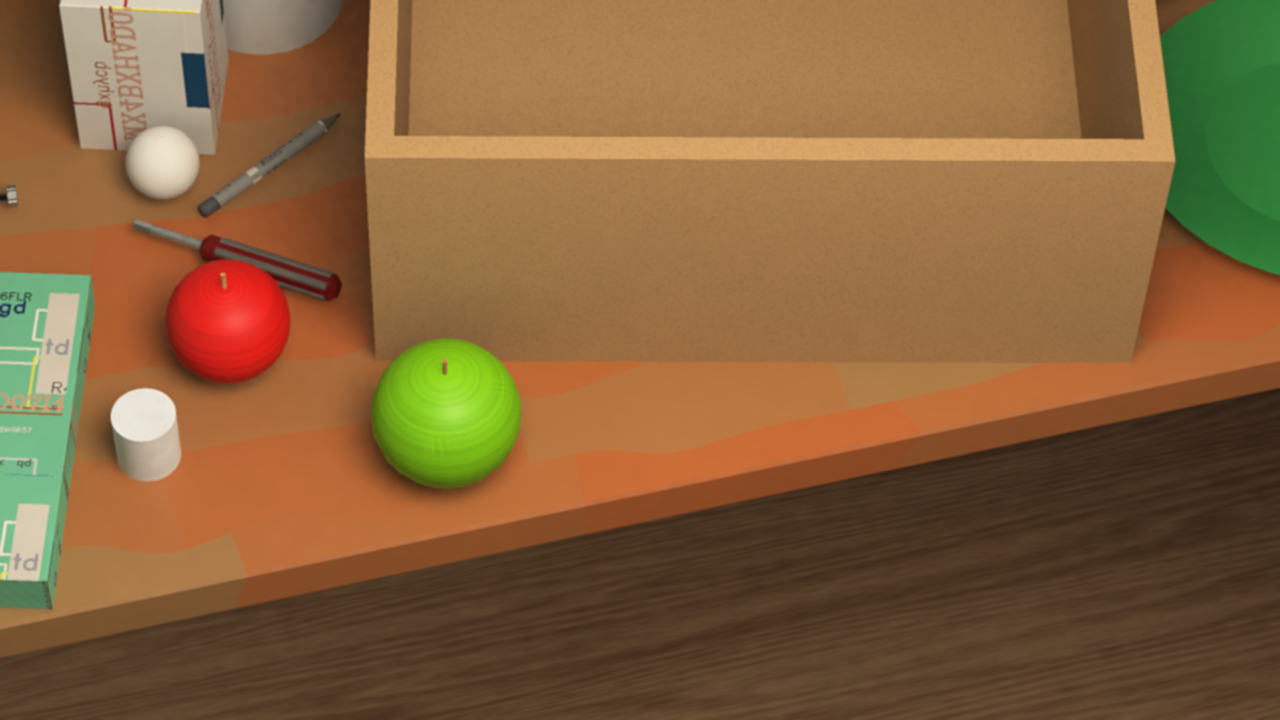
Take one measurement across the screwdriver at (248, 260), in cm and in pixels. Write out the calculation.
Real size ≈ 12.2 cm
Edge pixels: (133, 223), (340, 290)
Apparent size = sqrt((340 - 133)^2 + (290 - 223)^2) = 218 px
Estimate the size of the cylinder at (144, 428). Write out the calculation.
Real size ≈ 4.8 cm
Edge pixels: (139, 389), (152, 480)
Apparent size = sqrt((152 - 139)^2 + (480 - 389)^2) = 92 px
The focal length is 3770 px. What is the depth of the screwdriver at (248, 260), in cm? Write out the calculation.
Depth = focal length * real size / apparent size = 3770 * 12.2 / 218 = 211.0 cm
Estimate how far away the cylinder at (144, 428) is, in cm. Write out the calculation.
Depth = focal length * real size / apparent size = 3770 * 4.8 / 92 = 196.7 cm
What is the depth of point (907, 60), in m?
2.119
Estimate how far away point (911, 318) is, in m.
1.968
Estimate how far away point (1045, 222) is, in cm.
190.3
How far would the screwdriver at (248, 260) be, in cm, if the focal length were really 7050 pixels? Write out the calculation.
Depth = focal length * real size / apparent size = 7050 * 12.2 / 218 = 394.5 cm
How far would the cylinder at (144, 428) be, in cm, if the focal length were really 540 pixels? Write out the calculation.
Depth = focal length * real size / apparent size = 540 * 4.8 / 92 = 28.2 cm
